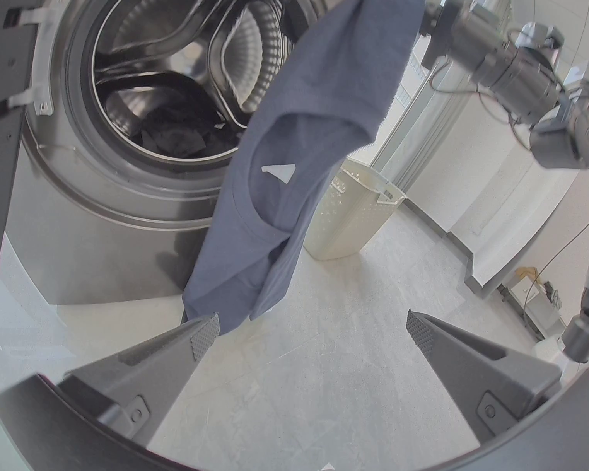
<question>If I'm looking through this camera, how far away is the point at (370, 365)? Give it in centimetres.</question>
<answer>It's roughly 51.5 centimetres from the lens.</answer>
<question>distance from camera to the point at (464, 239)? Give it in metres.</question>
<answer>It's about 1.906 metres away.</answer>
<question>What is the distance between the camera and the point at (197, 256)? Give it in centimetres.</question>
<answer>Close to 37.6 centimetres.</answer>
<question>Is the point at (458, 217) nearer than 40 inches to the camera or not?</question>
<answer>no</answer>
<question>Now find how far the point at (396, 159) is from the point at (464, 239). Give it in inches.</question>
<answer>roughly 53.7 inches</answer>
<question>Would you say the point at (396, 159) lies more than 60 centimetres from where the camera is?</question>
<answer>yes</answer>
